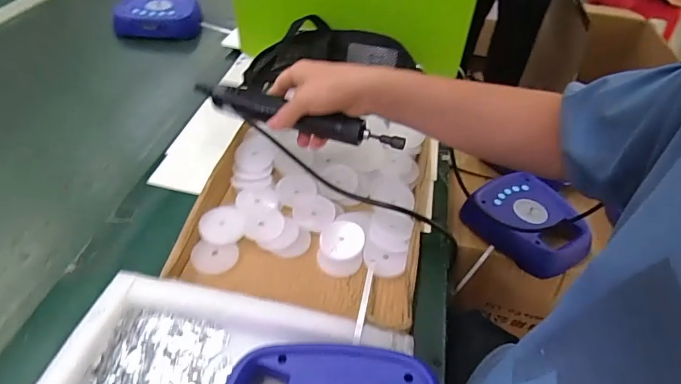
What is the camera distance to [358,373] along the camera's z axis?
338 millimetres

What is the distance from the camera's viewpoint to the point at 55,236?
0.511m

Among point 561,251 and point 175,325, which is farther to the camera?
point 561,251

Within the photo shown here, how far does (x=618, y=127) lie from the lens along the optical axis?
1.189 ft

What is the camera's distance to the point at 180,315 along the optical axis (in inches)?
16.22

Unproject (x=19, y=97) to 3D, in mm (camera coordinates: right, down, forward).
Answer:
(-570, -167, 774)

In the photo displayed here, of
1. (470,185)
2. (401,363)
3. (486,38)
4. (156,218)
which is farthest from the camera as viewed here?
(486,38)

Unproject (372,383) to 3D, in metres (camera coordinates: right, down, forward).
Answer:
(0.024, 0.146, 0.332)

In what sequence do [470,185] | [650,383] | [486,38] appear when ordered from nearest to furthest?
[650,383] < [470,185] < [486,38]

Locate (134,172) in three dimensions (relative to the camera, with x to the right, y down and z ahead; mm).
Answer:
(-395, -37, 834)

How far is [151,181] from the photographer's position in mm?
567

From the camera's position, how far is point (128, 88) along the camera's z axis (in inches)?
32.71

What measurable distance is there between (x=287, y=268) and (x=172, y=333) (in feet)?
0.443

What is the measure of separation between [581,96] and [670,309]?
235 millimetres

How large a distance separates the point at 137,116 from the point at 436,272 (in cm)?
64.4

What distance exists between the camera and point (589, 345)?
0.259 m

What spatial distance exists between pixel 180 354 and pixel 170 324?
32 mm

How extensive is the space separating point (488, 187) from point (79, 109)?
0.747m

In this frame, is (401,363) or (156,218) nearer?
(401,363)

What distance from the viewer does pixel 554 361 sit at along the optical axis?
28.8 cm

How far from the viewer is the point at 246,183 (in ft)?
1.819

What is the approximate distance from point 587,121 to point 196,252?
0.414 meters
